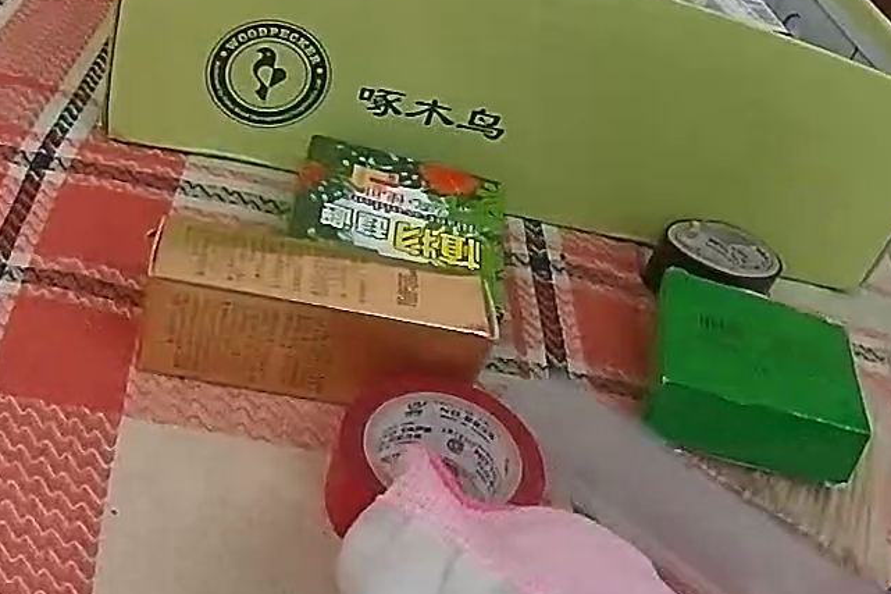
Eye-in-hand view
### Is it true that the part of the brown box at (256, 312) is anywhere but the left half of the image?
no

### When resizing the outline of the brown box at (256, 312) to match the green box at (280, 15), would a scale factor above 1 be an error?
no

